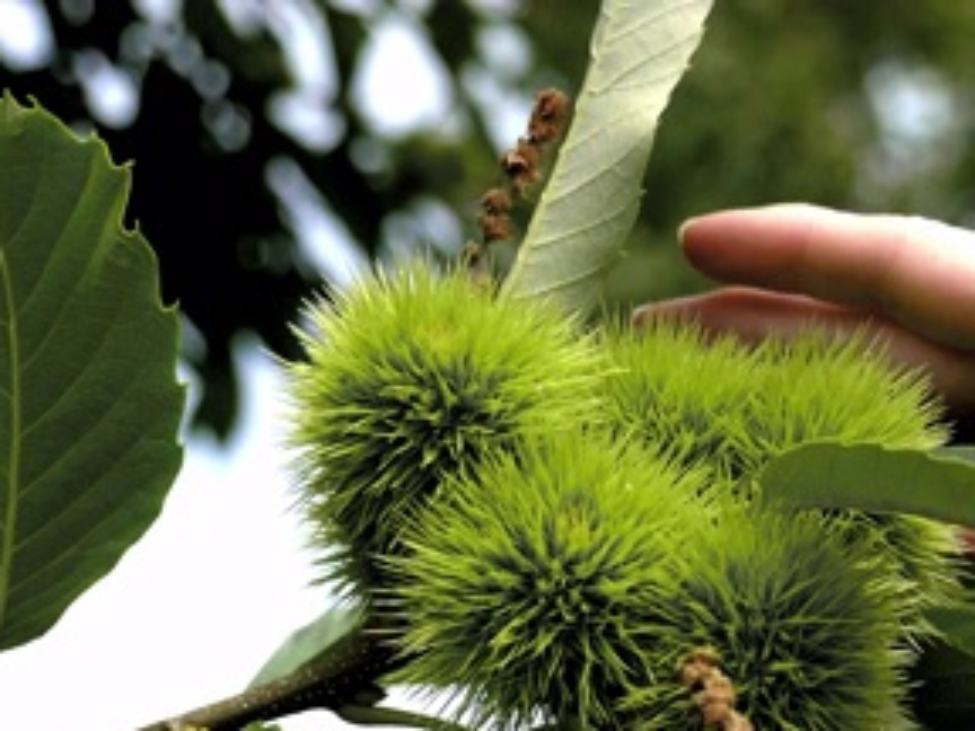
Q1. How long is the spiky husk at x=783, y=417 in reality? Round it.
A1. 6cm

Q2. Give me the depth of the spiky husk at x=783, y=417. Round it.
A2. 59cm

Q3. Tell me the distance between the green leaf at x=22, y=367 and the spiky husk at x=783, y=417. Round it.
A3. 12cm

